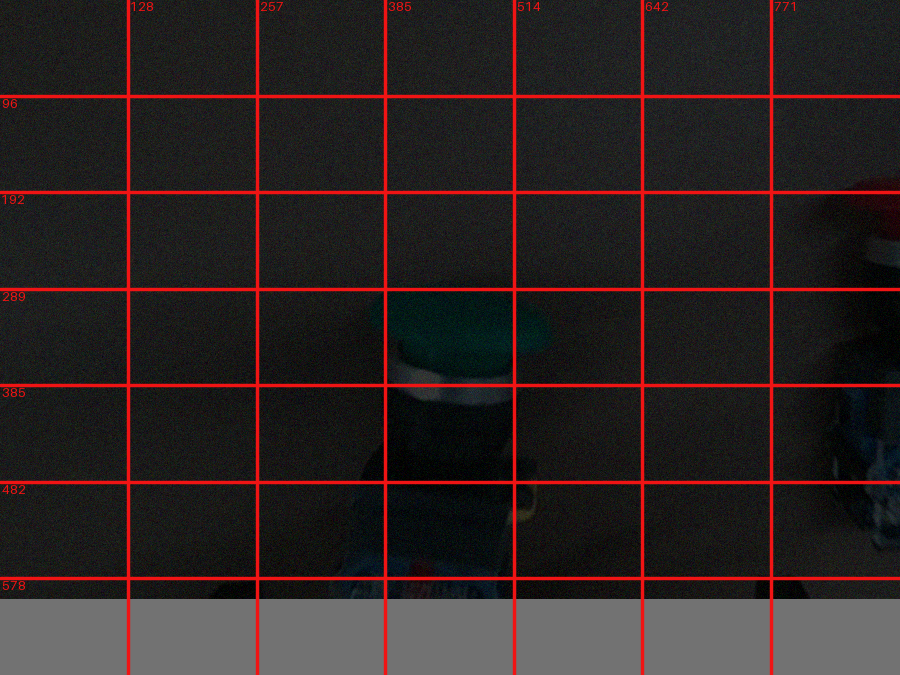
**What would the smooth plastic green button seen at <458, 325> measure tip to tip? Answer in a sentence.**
Lengthwise, the smooth plastic green button seen at <458, 325> comes in at around 0.03 m.

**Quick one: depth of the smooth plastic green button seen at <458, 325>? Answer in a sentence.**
Relative to the camera, the smooth plastic green button seen at <458, 325> sits at a depth of 0.17 m.

